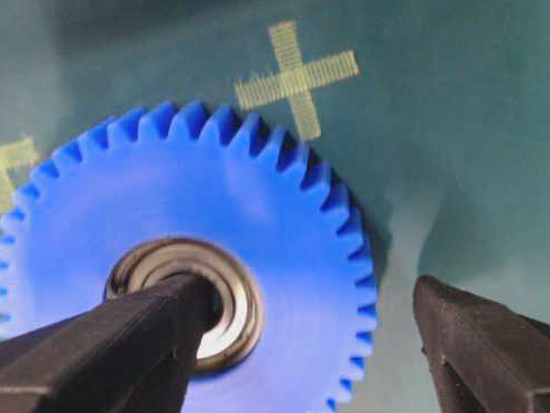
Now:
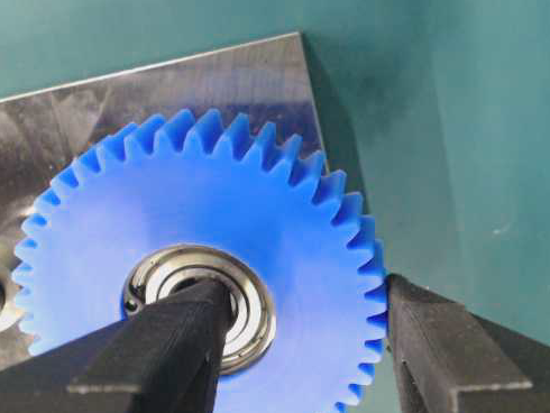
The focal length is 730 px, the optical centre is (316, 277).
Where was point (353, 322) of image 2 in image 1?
moved
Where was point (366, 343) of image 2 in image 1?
moved
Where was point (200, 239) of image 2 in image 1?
moved
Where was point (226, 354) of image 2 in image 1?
moved
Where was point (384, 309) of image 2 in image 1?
moved
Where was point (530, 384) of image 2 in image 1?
on the gripper
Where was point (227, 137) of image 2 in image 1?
moved
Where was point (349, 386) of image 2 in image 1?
moved
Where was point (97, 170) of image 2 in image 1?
moved
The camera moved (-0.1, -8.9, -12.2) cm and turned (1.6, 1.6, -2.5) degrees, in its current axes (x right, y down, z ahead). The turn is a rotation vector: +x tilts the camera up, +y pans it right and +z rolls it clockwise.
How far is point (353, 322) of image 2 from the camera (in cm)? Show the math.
In image 1: it moved, so can't triangulate
Estimated depth ≈ 15.9 cm
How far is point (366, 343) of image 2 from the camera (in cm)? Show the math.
In image 1: it moved, so can't triangulate
Estimated depth ≈ 16.2 cm
